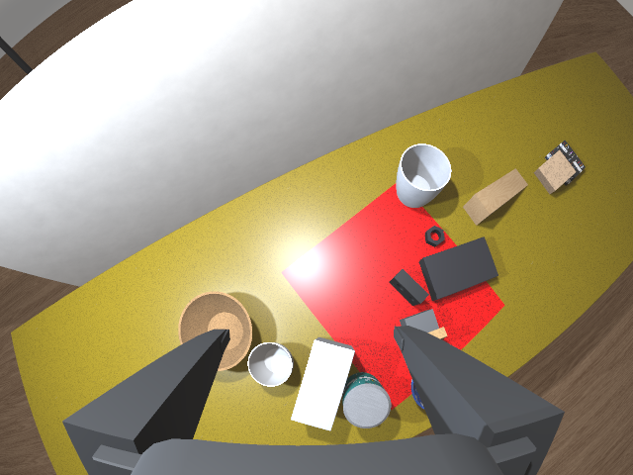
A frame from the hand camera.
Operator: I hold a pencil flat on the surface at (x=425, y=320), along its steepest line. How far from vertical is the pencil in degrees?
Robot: About 90°.
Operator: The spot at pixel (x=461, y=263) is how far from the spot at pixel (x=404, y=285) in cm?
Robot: About 11.8 centimeters.
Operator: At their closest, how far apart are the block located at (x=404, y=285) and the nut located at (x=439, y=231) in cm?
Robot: About 8.1 centimeters.
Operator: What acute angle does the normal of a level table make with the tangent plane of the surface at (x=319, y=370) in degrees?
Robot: About 90°.
